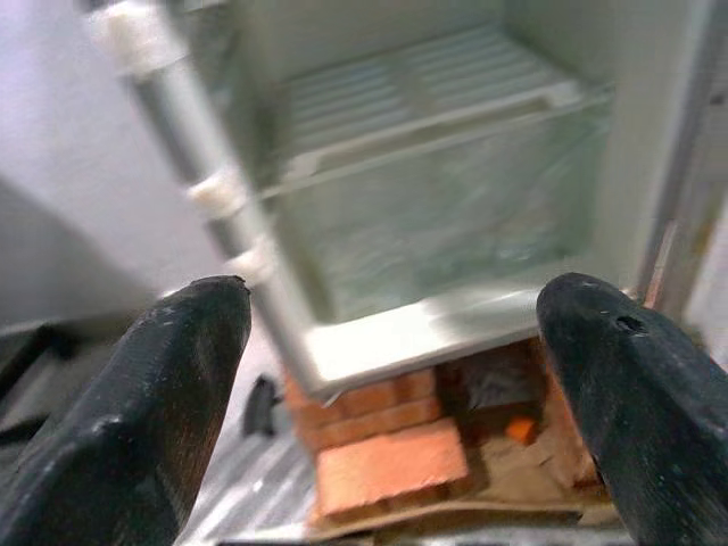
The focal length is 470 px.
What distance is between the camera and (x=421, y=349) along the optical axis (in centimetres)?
58.2

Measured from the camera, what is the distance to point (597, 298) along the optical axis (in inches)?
3.21

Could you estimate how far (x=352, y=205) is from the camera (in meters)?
0.516

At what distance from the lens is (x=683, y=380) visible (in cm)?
6.0

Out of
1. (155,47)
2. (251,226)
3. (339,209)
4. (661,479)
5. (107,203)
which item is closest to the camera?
(661,479)

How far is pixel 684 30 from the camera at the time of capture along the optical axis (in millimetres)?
382

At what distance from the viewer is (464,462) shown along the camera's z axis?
25.56 inches

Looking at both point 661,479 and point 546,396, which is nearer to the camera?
point 661,479

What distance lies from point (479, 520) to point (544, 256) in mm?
385

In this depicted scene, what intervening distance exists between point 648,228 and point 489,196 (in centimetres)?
17.5

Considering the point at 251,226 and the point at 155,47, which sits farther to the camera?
the point at 251,226

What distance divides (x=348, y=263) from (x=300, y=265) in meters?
0.059

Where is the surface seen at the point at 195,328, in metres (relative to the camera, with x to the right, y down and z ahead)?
(-0.028, 0.009, 0.073)

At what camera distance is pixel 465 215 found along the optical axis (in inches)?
22.05

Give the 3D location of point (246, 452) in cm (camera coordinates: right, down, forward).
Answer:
(-21.5, 32.3, 80.6)

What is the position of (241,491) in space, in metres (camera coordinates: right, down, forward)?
(-0.210, 0.369, 0.756)

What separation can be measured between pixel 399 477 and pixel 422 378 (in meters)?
0.149

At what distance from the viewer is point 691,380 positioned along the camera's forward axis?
0.060 metres

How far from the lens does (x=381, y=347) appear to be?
0.595 meters

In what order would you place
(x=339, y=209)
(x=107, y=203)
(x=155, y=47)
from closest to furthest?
1. (x=155, y=47)
2. (x=339, y=209)
3. (x=107, y=203)

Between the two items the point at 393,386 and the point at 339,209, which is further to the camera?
the point at 393,386

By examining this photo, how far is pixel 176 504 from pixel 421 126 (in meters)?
0.451

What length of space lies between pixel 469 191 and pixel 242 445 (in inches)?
23.57
